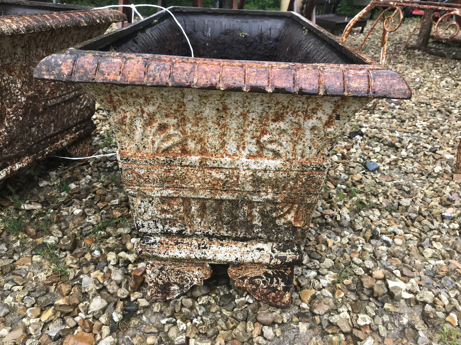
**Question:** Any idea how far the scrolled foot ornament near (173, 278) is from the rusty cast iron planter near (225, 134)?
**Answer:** Approximately 24.6cm

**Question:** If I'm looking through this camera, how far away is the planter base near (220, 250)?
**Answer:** Approximately 59.7cm

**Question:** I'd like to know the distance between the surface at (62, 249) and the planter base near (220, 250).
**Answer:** Approximately 30.3cm

